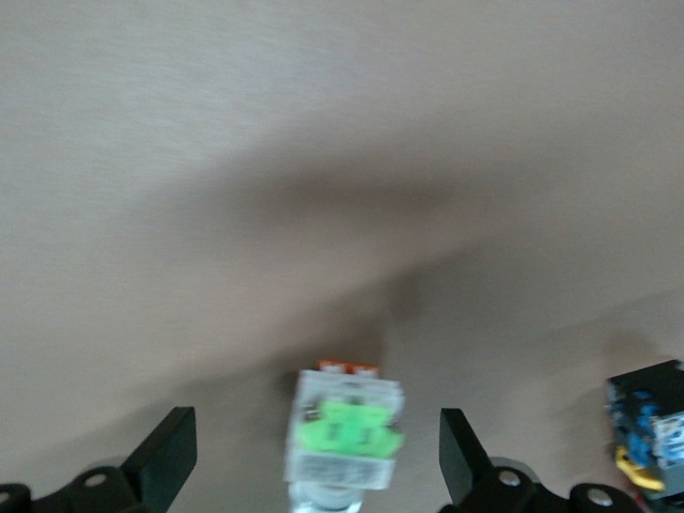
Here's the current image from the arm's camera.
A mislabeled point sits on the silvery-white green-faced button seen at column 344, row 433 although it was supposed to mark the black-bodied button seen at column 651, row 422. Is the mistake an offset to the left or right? Left.
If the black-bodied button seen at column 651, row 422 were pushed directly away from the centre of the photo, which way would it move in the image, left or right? Right.
